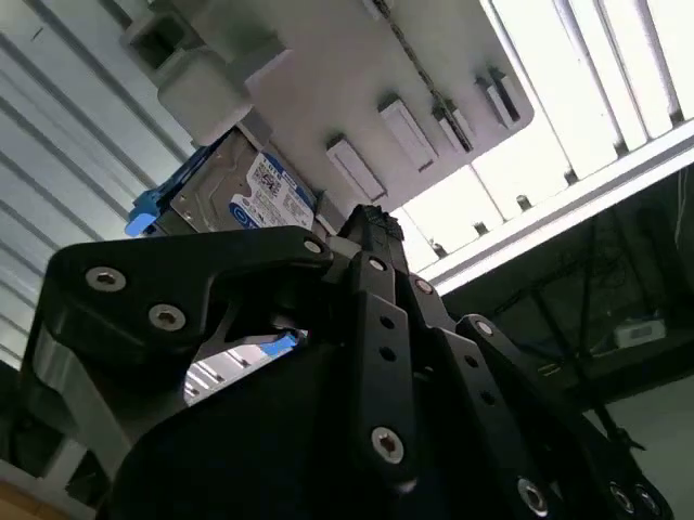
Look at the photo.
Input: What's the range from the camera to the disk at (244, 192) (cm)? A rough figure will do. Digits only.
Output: 25
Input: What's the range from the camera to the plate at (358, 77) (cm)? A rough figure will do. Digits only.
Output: 30
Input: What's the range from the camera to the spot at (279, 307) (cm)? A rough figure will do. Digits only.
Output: 11
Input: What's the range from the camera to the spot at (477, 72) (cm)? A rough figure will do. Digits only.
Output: 29
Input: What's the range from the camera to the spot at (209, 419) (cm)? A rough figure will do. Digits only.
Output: 6
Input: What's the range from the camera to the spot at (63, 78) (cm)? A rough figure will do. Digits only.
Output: 31
